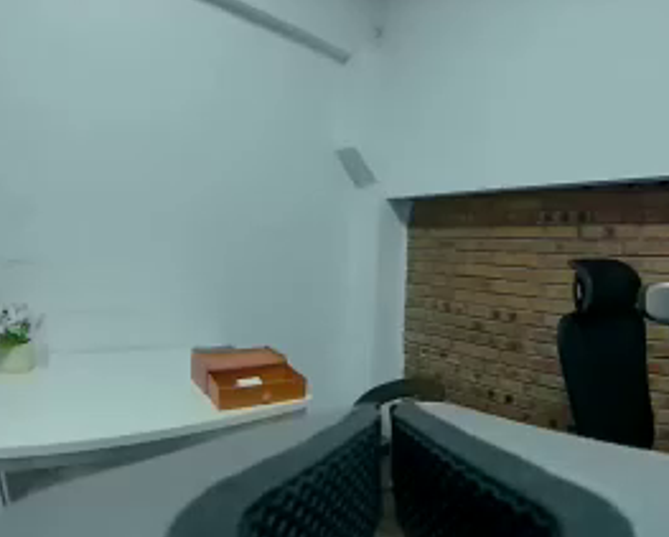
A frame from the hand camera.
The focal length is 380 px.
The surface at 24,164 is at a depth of 1.03 metres.
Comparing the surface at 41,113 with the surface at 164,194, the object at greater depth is the surface at 164,194.
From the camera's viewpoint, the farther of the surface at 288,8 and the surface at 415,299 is the surface at 415,299.
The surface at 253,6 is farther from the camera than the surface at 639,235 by 0.26 metres.
